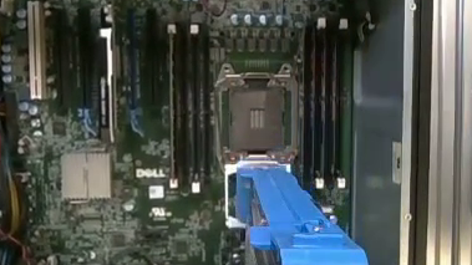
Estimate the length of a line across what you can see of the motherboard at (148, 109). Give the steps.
Real size ≈ 30.9 cm
Endpoints: (18, 116), (351, 99)
Size in pixels = √((351 - 18)² + (116 - 99)²) = 333 px
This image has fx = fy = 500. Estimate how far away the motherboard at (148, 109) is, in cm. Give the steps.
Depth = focal length × real size / size in pixels = 500 × 30.9 / 333 = 46.4 cm
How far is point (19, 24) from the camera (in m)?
0.44
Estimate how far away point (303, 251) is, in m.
0.12
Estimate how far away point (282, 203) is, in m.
0.17
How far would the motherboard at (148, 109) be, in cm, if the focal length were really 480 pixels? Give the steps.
Depth = focal length × real size / size in pixels = 480 × 30.9 / 333 = 44.5 cm
